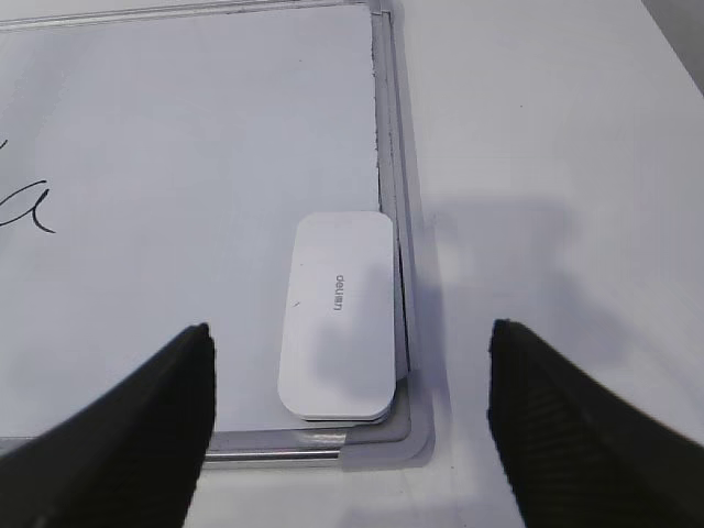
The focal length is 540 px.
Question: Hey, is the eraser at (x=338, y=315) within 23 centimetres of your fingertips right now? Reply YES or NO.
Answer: YES

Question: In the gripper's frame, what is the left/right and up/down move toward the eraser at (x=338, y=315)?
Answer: left by 0.4 centimetres, then down by 8.6 centimetres

